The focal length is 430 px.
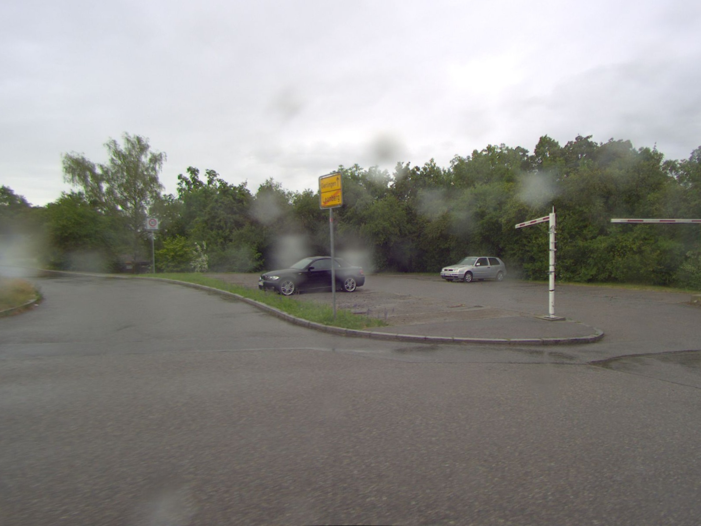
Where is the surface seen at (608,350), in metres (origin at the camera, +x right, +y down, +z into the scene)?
(4.36, 1.42, 7.23)

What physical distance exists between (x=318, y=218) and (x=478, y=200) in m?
13.2

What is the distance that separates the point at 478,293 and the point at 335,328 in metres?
8.48

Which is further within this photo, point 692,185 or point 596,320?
point 692,185

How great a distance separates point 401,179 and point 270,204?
11.7 m

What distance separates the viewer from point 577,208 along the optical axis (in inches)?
948

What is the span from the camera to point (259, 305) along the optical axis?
11029 millimetres

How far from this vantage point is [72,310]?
973 cm

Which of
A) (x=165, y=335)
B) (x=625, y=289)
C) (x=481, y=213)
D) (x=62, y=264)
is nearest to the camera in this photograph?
(x=165, y=335)

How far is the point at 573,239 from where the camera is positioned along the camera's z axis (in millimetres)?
23578

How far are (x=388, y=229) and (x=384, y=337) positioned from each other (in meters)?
25.9

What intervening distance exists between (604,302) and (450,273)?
11.4m

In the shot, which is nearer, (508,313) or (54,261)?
(508,313)

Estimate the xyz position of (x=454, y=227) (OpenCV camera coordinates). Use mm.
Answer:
(7629, -2482, 31457)

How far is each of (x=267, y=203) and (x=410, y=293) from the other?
82.4 ft

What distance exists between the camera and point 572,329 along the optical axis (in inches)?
332

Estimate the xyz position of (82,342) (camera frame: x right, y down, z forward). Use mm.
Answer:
(-4078, 1167, 6620)

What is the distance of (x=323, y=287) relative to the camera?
57.3 ft

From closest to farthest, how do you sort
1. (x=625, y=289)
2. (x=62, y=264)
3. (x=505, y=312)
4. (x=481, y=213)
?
(x=505, y=312) → (x=625, y=289) → (x=481, y=213) → (x=62, y=264)

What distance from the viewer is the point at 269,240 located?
120ft

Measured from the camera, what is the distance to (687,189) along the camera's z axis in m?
21.1

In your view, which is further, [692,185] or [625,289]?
[692,185]

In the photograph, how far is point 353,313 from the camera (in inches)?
376
